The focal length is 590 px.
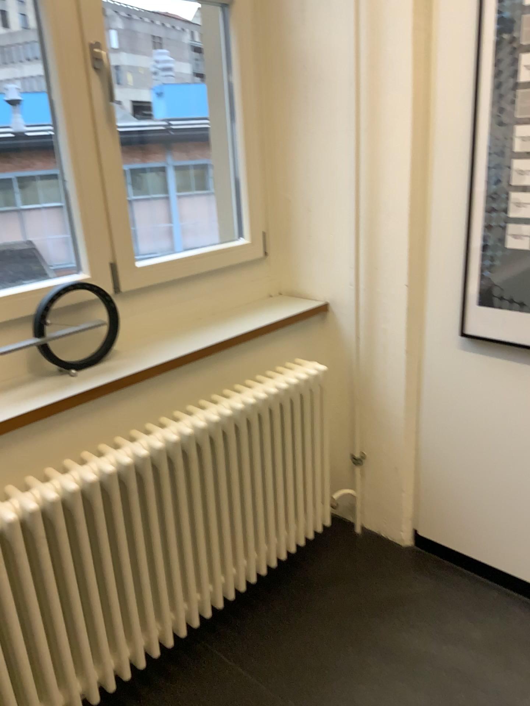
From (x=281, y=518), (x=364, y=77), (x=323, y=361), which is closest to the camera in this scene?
(x=364, y=77)

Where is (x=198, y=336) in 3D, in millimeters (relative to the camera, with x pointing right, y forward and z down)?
(-192, 1741, -26)

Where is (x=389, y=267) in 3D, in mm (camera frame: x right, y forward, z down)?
(390, 1834, -242)

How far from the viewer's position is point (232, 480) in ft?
5.57

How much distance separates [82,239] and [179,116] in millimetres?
903

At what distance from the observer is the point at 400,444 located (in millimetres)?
2021

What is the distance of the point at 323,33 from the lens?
1.75m

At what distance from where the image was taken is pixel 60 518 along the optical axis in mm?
1303

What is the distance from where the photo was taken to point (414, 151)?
5.53 ft

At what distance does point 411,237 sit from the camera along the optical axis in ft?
5.79

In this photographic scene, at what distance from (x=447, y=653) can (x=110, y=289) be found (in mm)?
1415

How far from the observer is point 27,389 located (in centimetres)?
144

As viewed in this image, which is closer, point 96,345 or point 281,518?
point 96,345

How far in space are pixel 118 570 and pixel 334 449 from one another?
3.20 ft

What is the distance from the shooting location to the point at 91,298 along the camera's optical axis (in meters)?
1.63

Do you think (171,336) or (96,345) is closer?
(96,345)

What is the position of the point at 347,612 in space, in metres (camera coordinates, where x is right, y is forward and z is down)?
(0.26, 1.85, 0.84)

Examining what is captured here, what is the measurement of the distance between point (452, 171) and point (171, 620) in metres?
1.46

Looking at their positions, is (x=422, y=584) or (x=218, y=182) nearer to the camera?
(x=422, y=584)

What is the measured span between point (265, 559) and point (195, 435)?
63 centimetres

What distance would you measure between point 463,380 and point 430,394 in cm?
13

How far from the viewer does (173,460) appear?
1.52 meters

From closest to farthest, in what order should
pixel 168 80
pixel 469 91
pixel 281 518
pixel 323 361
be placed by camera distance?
pixel 469 91 → pixel 281 518 → pixel 323 361 → pixel 168 80
